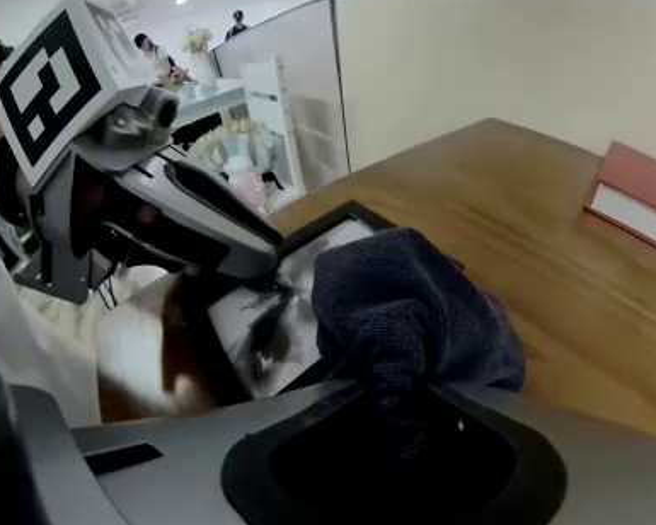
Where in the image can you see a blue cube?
blue cube not found
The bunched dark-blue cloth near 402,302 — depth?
4.1 inches
